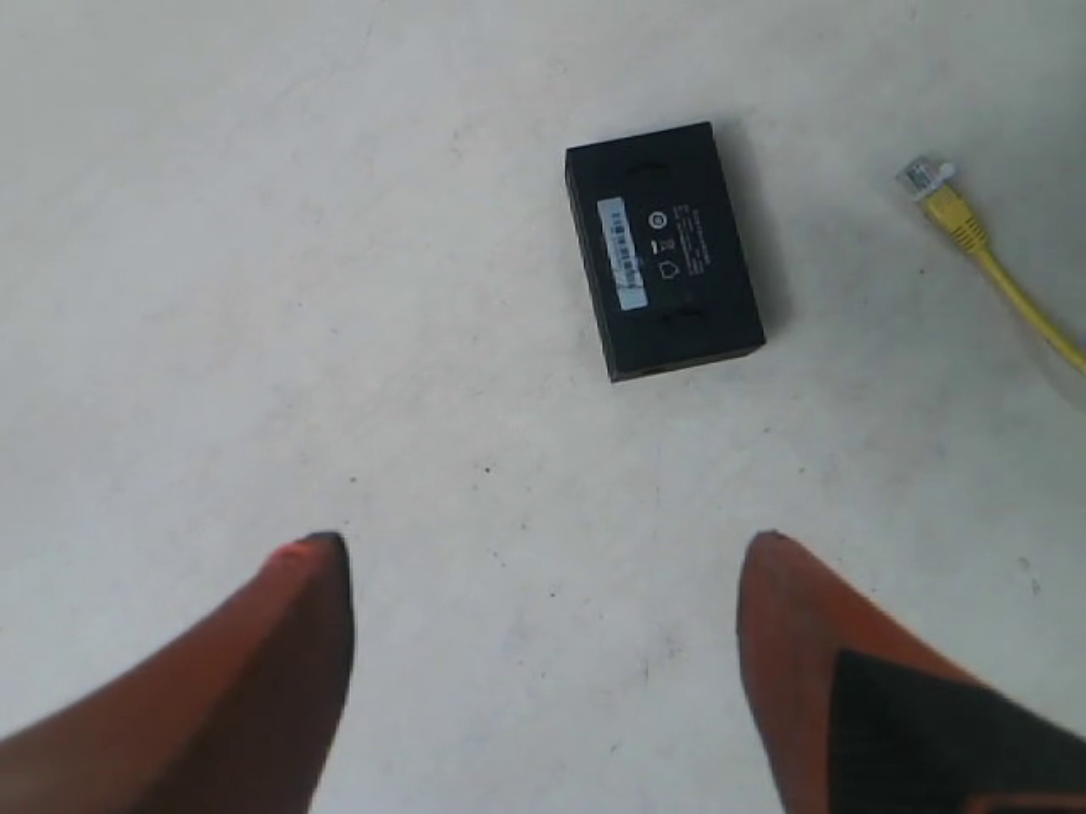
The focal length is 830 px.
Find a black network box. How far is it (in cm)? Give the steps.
Position in the image: (672, 295)
Endpoints: (638, 137), (688, 364)
Apparent size = √((688 − 638)² + (364 − 137)²) = 232 px
True size ≈ 8.3 cm
Distance from the camera = focal length × true size ÷ apparent size = 830 × 8.3 ÷ 232 = 29.7 cm
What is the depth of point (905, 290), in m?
0.311
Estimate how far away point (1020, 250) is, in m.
0.314
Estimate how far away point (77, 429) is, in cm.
29.7
